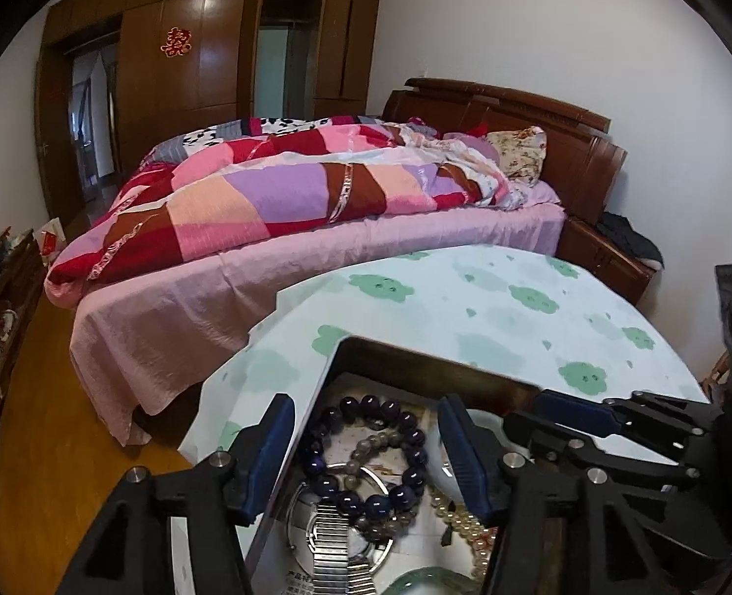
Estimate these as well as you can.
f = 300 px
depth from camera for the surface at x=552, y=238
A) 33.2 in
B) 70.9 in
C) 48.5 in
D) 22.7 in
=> C)
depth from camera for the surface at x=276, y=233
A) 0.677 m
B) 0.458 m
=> A)
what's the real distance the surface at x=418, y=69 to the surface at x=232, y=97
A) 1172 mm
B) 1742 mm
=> B)
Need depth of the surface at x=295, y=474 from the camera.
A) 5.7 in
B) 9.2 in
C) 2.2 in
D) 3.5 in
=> A)
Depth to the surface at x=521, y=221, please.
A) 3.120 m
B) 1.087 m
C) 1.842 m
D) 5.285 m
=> B)
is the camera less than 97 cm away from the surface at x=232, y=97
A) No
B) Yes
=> A)
